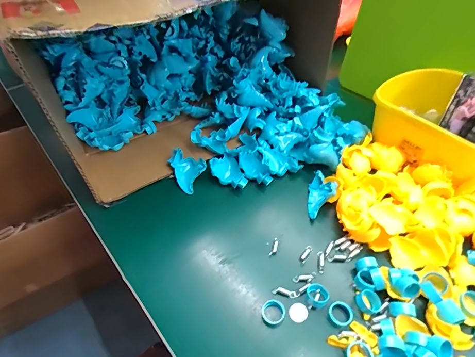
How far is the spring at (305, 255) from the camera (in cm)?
38.5
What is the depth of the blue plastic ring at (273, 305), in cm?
34.0
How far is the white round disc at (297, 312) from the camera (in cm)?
34.2
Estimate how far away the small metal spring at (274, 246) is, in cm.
39.4
